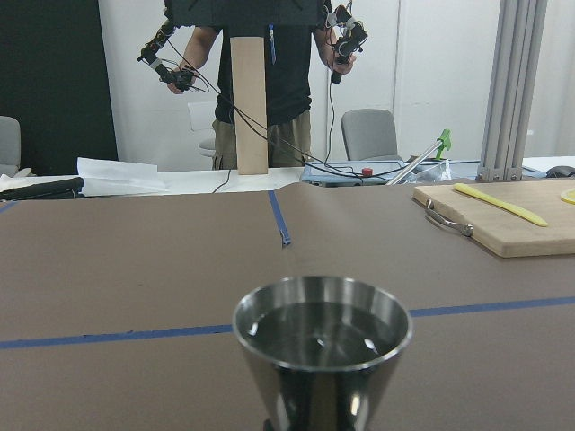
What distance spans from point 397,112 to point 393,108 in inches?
1.60

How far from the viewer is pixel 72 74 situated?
2.192m

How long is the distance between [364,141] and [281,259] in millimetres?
1772

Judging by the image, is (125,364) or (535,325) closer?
(125,364)

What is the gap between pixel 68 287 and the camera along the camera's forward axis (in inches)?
15.29

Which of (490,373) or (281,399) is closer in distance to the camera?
(281,399)

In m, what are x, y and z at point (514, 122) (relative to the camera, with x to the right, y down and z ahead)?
(0.370, -0.156, 0.682)

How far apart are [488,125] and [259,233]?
44.7 centimetres

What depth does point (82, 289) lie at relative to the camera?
384 mm

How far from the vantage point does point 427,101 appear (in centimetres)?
257.2

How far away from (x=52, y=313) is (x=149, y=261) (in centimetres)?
11.2

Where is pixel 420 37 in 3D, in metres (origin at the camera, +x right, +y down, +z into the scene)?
(0.772, -1.059, 2.443)

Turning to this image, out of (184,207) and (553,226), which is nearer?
(553,226)

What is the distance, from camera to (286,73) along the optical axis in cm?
151.5

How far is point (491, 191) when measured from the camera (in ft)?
1.998

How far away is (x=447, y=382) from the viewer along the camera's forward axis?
0.850 feet

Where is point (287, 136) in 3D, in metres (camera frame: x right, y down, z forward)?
(-0.004, -0.317, 1.617)

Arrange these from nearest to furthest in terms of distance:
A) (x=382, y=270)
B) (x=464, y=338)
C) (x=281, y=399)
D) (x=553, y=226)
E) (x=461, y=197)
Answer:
(x=281, y=399) → (x=464, y=338) → (x=382, y=270) → (x=553, y=226) → (x=461, y=197)

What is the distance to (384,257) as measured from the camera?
0.437 m

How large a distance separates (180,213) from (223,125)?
108.6cm

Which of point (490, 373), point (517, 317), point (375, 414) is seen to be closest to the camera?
point (375, 414)

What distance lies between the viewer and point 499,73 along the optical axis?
0.657 meters

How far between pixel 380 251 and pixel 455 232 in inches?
4.51
